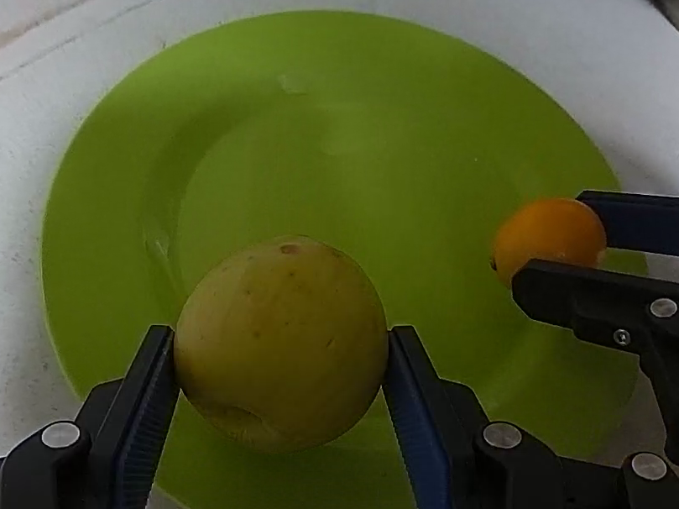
How wide is the large yellow-green fruit at (281, 355) from the gripper's point of view? Tell me briefly.
Answer: 45 mm
Guess how far the green plate at (370, 157) is from the lens. Tell me briefly.
Answer: That's 202 mm.
what is distance of the large yellow-green fruit at (281, 355) to the camera
Tell me briefly.
Answer: Roughly 95 mm.
